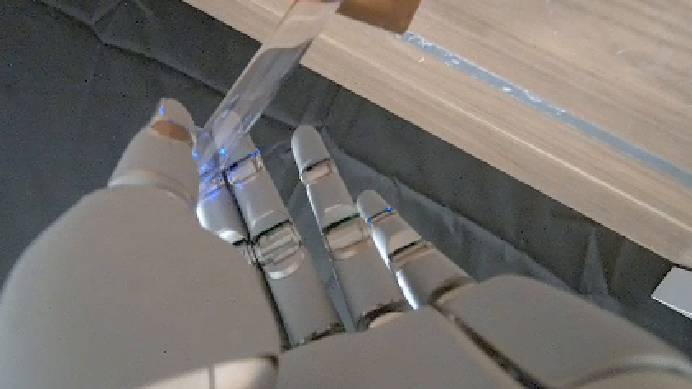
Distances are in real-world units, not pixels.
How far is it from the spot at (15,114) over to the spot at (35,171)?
10.2 cm
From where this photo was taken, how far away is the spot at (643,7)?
15.4 cm
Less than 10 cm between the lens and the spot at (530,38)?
no
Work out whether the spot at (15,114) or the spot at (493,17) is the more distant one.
the spot at (15,114)
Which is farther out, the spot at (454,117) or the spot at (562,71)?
the spot at (454,117)
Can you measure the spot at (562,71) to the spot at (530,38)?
2.8 cm
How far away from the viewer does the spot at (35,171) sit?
58.6 cm
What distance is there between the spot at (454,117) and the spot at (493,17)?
20.2 cm
